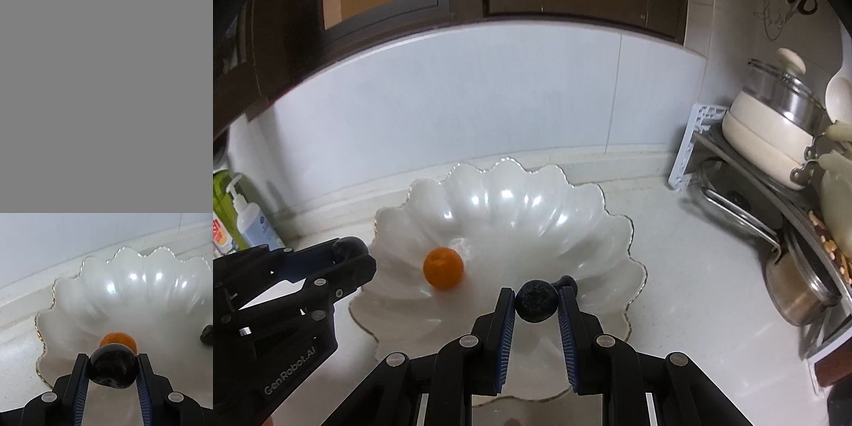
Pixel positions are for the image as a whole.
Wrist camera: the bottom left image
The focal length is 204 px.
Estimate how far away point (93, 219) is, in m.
0.28
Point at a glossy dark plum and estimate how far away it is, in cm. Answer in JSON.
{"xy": [113, 369], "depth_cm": 10.7}
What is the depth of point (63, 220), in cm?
26.0
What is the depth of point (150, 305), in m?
0.31
